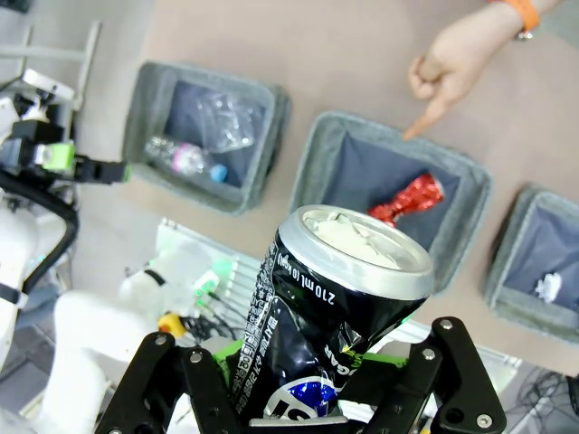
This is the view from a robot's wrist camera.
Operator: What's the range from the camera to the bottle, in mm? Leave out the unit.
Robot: 579
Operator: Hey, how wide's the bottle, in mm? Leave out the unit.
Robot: 60
